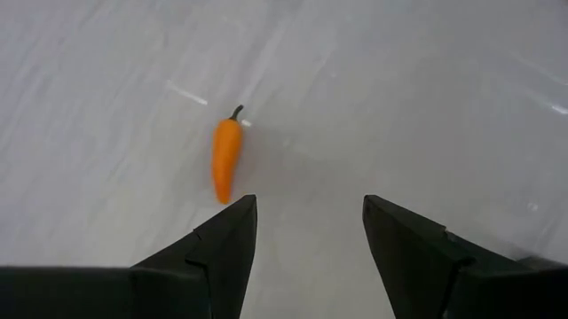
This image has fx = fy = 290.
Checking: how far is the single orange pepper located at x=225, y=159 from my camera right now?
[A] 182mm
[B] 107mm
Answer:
A
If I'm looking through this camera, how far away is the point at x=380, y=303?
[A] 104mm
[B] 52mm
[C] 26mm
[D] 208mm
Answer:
D
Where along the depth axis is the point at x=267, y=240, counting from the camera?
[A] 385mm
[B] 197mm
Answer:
B
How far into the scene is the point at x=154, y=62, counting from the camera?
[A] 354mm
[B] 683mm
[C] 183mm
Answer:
C
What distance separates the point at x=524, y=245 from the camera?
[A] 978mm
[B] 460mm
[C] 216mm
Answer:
C
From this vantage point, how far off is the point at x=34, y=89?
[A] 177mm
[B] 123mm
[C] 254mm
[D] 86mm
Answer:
A
